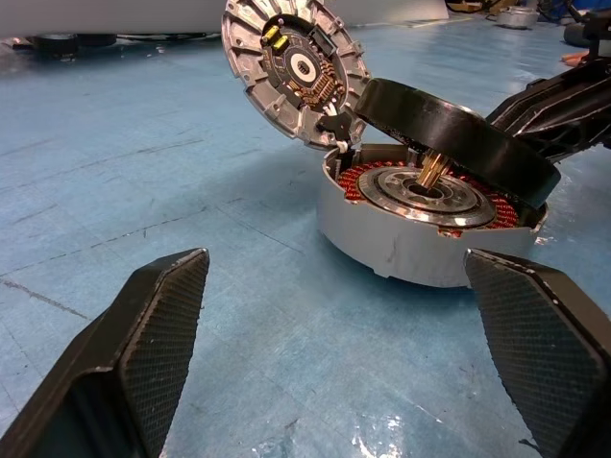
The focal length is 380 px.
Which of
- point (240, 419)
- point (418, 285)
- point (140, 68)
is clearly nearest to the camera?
point (240, 419)

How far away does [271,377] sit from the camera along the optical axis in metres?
0.120

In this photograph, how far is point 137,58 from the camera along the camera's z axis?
48.0 centimetres

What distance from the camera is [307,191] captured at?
0.723 ft

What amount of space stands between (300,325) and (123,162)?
17.4cm

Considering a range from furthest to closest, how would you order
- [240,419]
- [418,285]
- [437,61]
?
[437,61] → [418,285] → [240,419]

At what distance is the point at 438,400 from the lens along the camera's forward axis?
115 millimetres

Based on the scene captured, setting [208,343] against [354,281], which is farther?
[354,281]

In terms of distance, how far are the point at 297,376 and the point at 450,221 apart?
0.254 ft

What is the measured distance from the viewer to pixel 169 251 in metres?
0.171

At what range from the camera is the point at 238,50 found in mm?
169

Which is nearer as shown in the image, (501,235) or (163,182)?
(501,235)

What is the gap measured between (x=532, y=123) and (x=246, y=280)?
0.134 meters

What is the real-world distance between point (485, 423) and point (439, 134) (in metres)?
0.092

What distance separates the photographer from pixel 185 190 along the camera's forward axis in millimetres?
216

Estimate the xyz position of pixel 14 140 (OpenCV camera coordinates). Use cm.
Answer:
(-20.5, -6.2, 26.3)

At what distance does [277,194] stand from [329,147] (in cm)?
4.6

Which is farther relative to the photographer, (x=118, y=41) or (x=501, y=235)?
(x=118, y=41)

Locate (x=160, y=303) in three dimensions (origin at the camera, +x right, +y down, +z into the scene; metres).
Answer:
(-0.028, 0.015, 0.073)

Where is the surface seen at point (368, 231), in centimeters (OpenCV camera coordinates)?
(2.3, 0.1, 13.9)

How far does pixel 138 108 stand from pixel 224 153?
12.3 cm

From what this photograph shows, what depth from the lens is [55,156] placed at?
0.245m

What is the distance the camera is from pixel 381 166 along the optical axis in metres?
0.187
